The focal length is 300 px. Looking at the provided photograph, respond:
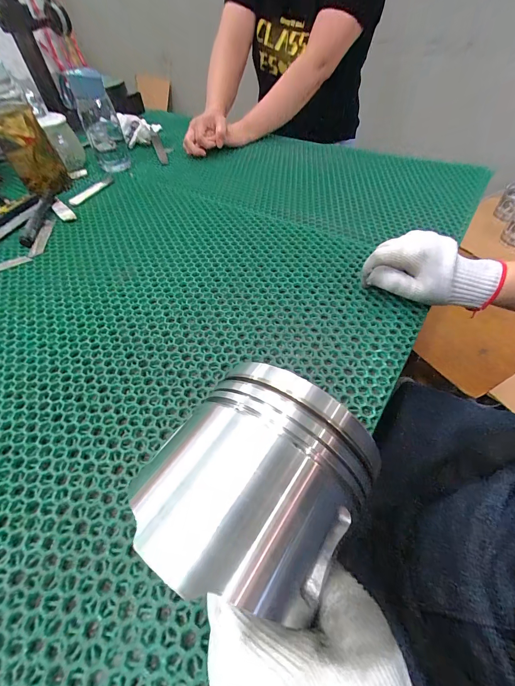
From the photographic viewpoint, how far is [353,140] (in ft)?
3.18

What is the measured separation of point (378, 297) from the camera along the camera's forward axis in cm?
35.0

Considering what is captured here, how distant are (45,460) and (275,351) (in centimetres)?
21.9

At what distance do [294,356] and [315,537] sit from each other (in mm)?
186

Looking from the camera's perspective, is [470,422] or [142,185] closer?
[470,422]

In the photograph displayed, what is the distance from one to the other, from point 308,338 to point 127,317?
208 millimetres

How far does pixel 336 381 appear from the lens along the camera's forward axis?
0.935 ft

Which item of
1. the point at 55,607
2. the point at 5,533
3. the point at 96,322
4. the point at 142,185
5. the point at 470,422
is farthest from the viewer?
the point at 142,185

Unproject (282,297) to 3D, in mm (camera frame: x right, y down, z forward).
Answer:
(31, -53, 360)

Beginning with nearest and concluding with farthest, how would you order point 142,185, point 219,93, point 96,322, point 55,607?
point 55,607 → point 96,322 → point 142,185 → point 219,93

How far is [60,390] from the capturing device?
11.66 inches

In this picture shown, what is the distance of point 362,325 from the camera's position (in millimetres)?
326

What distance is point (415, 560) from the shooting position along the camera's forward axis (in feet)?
0.98

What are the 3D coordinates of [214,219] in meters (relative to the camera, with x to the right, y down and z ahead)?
(-0.067, -0.196, 0.488)

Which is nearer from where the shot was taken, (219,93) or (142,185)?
(142,185)

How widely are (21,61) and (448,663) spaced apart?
1.15 meters

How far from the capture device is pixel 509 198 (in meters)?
1.00

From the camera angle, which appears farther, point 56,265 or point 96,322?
point 56,265

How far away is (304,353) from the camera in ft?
1.01

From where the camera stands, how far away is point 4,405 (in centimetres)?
29.1

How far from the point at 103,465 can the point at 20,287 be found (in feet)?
0.94

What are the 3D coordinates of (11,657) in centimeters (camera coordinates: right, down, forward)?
(-14.2, 18.4, 18.0)

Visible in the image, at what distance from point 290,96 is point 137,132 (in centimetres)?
38.2
